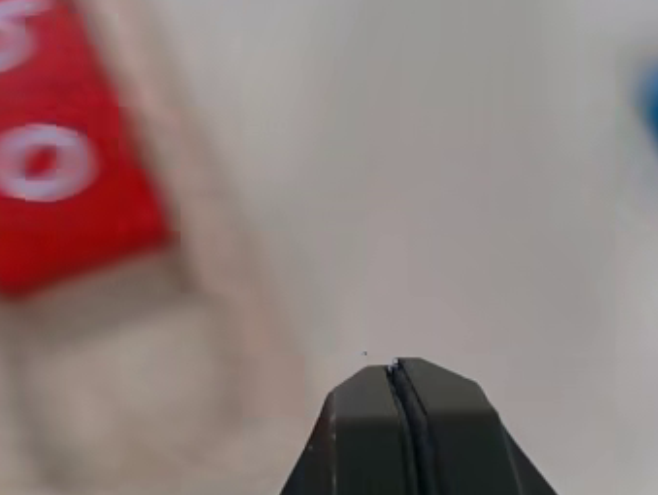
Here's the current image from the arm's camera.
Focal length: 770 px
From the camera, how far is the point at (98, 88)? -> 14.0 centimeters.
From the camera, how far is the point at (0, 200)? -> 13.1 centimeters.
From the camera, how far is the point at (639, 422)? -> 13.9 centimeters.
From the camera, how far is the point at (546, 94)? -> 16.1 centimeters.
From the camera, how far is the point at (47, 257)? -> 12.9 centimeters.
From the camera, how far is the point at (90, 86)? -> 14.0 centimeters.
